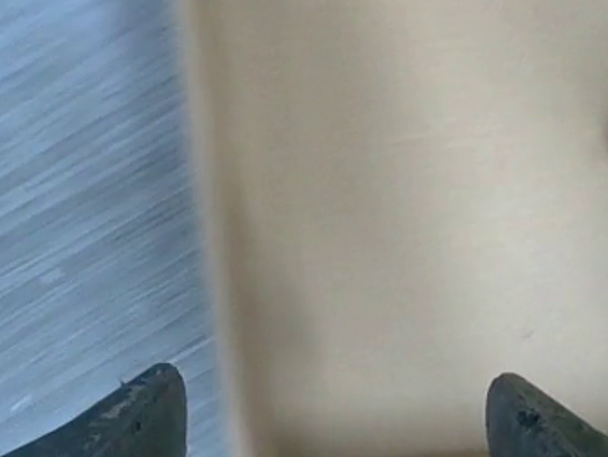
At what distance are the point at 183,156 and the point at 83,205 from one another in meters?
0.034

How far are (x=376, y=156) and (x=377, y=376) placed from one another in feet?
0.231

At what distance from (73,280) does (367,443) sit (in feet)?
0.353

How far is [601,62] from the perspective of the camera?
24.2 centimetres

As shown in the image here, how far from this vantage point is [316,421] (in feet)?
0.823

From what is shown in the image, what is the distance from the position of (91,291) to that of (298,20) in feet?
0.346

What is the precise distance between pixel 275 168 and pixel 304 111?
0.065 feet

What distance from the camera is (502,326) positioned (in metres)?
0.248

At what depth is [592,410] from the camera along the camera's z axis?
0.250 metres

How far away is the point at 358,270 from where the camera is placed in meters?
0.247

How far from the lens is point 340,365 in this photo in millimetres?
249

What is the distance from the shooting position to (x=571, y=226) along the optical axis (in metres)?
0.245

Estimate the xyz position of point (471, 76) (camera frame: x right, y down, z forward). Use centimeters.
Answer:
(5.2, -4.6, 24.2)

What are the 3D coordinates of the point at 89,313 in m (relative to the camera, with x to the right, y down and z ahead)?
(-0.067, 0.027, 0.249)

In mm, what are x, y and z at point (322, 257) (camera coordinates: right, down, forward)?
(6, 9, 247)

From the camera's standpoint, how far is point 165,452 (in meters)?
0.129

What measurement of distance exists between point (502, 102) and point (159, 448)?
0.535ft

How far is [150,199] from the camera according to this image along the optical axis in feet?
0.808
